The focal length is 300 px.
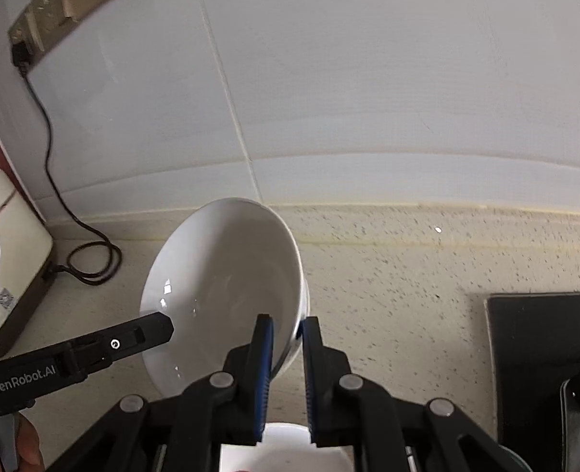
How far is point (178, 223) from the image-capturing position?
13.86 inches

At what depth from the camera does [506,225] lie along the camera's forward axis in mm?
240

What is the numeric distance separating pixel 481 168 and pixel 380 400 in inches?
9.54

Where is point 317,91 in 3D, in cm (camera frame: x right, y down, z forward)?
(2.2, -11.9, 22.3)

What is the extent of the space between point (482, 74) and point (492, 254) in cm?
17.3

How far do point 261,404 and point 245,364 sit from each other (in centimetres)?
1.6

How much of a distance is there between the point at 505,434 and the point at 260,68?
0.334 meters

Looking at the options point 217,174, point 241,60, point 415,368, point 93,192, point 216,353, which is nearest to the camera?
point 216,353

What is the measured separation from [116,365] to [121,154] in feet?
0.800

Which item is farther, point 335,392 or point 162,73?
point 162,73

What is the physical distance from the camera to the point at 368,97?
216 mm

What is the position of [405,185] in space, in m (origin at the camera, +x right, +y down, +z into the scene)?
(0.108, -0.048, 0.260)

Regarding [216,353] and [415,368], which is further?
[415,368]

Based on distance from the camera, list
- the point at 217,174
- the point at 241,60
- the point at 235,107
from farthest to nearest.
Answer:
1. the point at 217,174
2. the point at 235,107
3. the point at 241,60

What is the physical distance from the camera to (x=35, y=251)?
1.081 ft

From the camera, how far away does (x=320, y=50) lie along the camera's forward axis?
199 mm

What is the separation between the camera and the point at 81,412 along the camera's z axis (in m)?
0.200

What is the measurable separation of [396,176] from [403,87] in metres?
0.084

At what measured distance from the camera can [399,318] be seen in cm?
22.6

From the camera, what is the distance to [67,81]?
0.251 meters

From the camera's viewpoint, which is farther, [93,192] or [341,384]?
[93,192]

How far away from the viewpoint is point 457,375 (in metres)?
0.177

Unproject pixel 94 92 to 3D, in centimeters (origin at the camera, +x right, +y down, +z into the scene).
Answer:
(-22.4, -16.9, 25.9)
